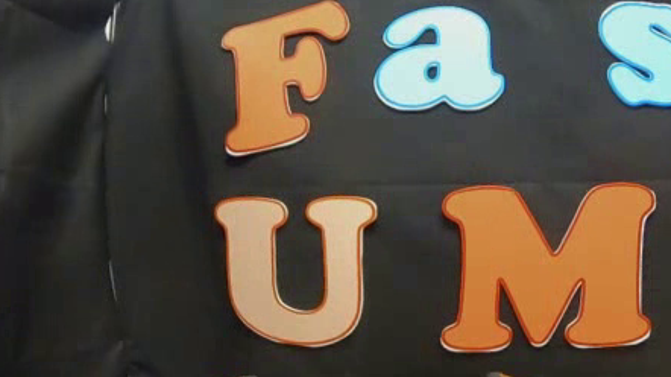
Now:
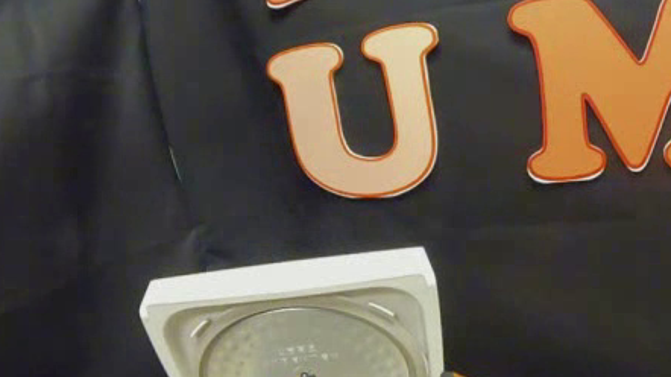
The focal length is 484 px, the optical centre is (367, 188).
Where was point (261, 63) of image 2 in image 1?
[210, 203]
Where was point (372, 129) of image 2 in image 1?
[304, 286]
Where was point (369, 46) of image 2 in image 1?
[313, 211]
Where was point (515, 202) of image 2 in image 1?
[425, 363]
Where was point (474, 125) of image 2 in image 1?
[398, 295]
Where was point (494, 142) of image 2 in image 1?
[413, 312]
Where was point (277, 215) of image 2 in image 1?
[203, 342]
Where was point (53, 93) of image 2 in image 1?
[14, 190]
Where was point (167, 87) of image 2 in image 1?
[117, 201]
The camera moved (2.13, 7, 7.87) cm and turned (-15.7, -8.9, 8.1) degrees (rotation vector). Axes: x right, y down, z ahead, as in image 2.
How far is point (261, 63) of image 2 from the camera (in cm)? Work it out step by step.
In image 1: (210, 203)
Lens distortion: too large to triangulate
Estimated depth ≈ 88.1 cm
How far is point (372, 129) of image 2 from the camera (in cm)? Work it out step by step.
In image 1: (304, 286)
Lens distortion: too large to triangulate
Estimated depth ≈ 81.0 cm
